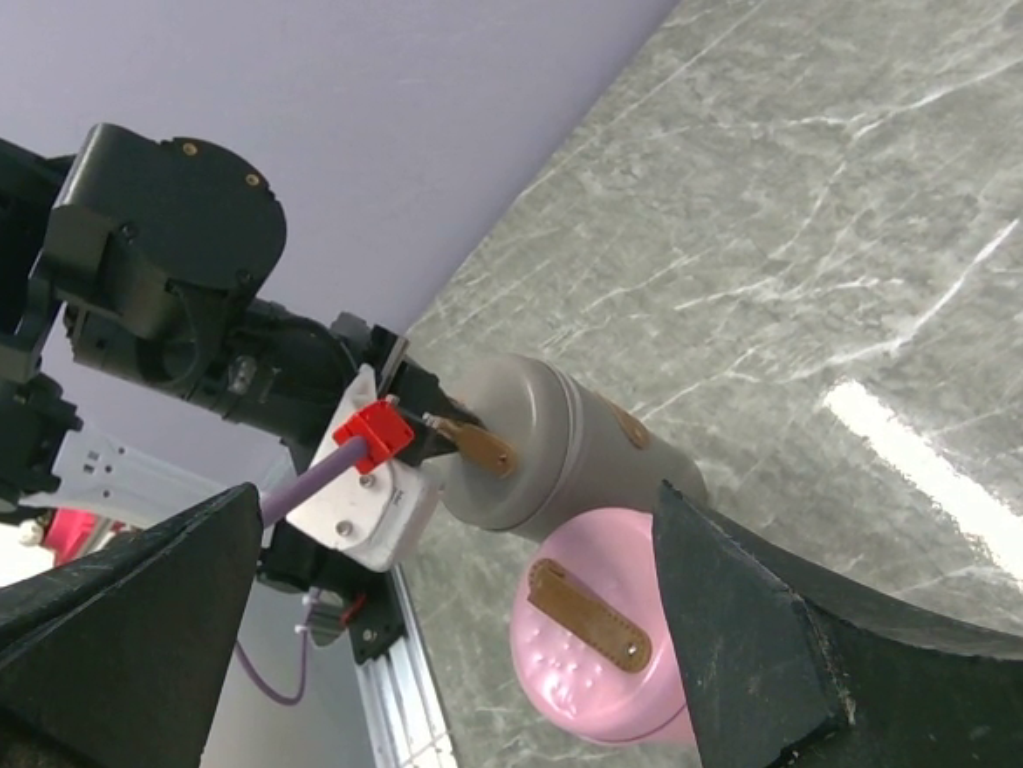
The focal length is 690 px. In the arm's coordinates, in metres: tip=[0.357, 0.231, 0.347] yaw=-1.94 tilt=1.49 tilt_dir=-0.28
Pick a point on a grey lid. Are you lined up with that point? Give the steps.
Grey lid: at (517, 393)
Spot straight below the gripper: (920, 708)
Gap right in the image ≈ -0.115 m
Gap up in the image ≈ 0.162 m
Image right, in the arm's axes = (cos(yaw), sin(yaw)) = (cos(-1.94), sin(-1.94)) = (-0.361, -0.933)
Image up, in the arm's axes = (-sin(yaw), cos(yaw)) = (0.933, -0.361)
Move = gap right * image right + gap up * image up = -0.115 * (-0.361, -0.933) + 0.162 * (0.933, -0.361) = (0.193, 0.049) m
New position = tip + move = (0.357, 0.231) + (0.193, 0.049) = (0.550, 0.280) m
Length of the move = sqrt(0.193^2 + 0.049^2) = 0.199 m
Lined up (within 0.02 m)? 0.199 >= 0.02, so no
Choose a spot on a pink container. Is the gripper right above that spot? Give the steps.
Pink container: at (606, 706)
Spot straight below the gripper: (920, 708)
Gap right in the image ≈ -0.083 m
Gap up in the image ≈ -0.011 m
Image right, in the arm's axes = (cos(yaw), sin(yaw)) = (cos(-1.94), sin(-1.94)) = (-0.361, -0.933)
Image up, in the arm's axes = (-sin(yaw), cos(yaw)) = (0.933, -0.361)
Move = gap right * image right + gap up * image up = -0.083 * (-0.361, -0.933) + (-0.011) * (0.933, -0.361) = (0.020, 0.081) m
New position = tip + move = (0.357, 0.231) + (0.020, 0.081) = (0.377, 0.312) m
Length of the move = sqrt(0.020^2 + 0.081^2) = 0.083 m
Lined up (within 0.02 m)? 0.083 >= 0.02, so no
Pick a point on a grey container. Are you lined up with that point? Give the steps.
Grey container: at (590, 458)
Spot straight below the gripper: (920, 708)
Gap right in the image ≈ -0.099 m
Gap up in the image ≈ 0.132 m
Image right, in the arm's axes = (cos(yaw), sin(yaw)) = (cos(-1.94), sin(-1.94)) = (-0.361, -0.933)
Image up, in the arm's axes = (-sin(yaw), cos(yaw)) = (0.933, -0.361)
Move = gap right * image right + gap up * image up = -0.099 * (-0.361, -0.933) + 0.132 * (0.933, -0.361) = (0.159, 0.045) m
New position = tip + move = (0.357, 0.231) + (0.159, 0.045) = (0.516, 0.276) m
Length of the move = sqrt(0.159^2 + 0.045^2) = 0.165 m
Lined up (within 0.02 m)? 0.165 >= 0.02, so no
